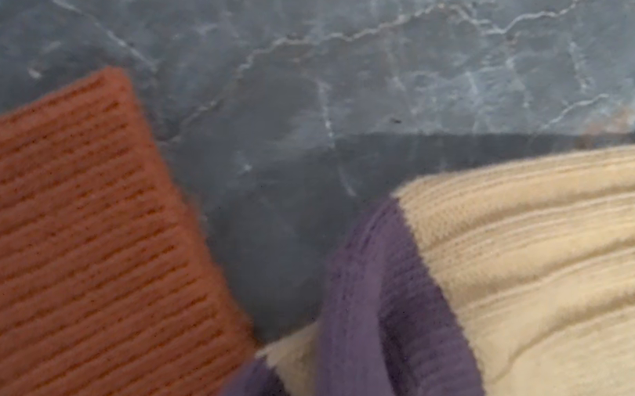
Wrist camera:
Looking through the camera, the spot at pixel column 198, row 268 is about 0.095 metres away.
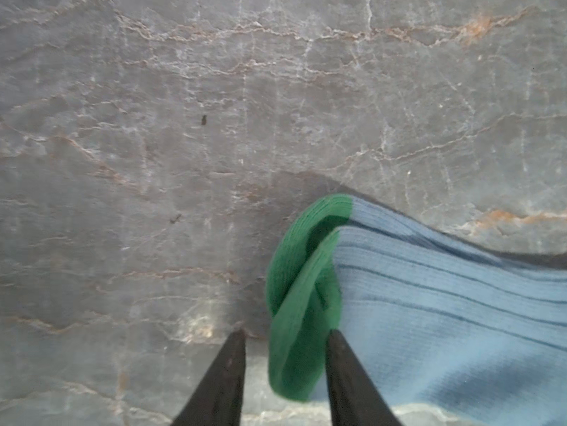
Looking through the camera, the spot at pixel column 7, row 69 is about 0.119 metres away.
